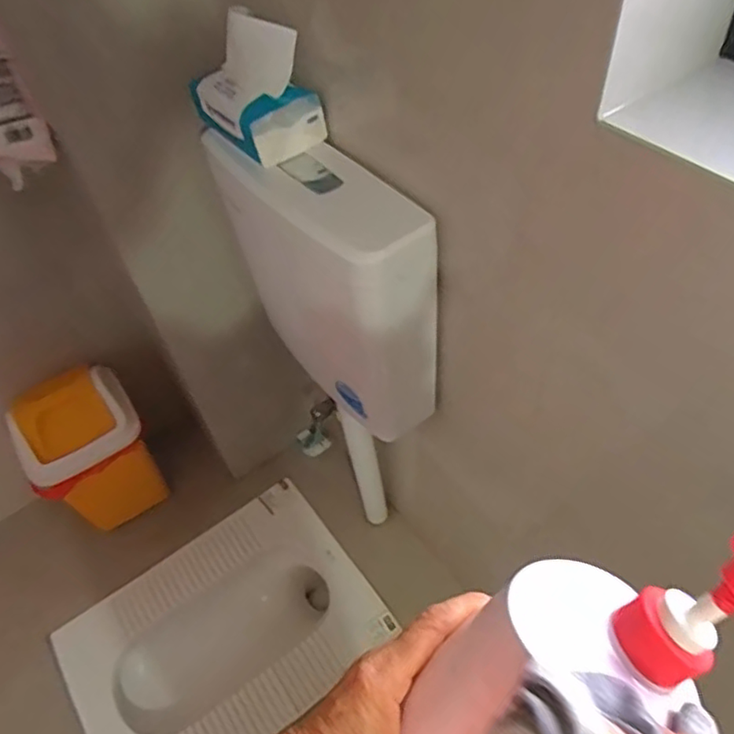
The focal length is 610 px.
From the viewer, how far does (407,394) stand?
31.92 inches

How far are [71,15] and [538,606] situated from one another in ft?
3.708

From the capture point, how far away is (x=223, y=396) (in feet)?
4.067

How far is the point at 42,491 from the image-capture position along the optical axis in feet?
3.751

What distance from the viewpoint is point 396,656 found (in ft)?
1.007

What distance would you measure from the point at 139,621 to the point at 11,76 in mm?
1045

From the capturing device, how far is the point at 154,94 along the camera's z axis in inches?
48.12

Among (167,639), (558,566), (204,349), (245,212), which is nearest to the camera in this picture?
(558,566)

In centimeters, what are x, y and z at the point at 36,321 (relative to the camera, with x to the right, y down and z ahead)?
(-80.9, -11.1, 150.5)

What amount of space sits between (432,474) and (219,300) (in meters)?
0.573

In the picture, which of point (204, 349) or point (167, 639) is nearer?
point (204, 349)

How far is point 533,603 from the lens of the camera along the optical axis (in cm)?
27.2

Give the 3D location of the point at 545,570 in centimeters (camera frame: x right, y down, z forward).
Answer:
(8.5, 9.7, 28.7)

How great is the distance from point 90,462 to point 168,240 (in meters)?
0.459

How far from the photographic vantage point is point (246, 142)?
0.680 meters

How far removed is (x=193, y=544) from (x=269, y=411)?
0.342 metres

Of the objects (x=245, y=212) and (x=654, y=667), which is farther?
(x=245, y=212)

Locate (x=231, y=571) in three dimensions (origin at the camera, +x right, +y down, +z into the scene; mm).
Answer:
(-297, 449, 1336)

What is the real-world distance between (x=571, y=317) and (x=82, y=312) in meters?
1.180

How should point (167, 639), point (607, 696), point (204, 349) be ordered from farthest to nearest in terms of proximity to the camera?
point (167, 639)
point (204, 349)
point (607, 696)

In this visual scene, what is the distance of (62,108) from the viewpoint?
104.1 centimetres

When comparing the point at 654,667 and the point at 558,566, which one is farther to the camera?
the point at 558,566

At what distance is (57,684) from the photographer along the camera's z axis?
1.248m
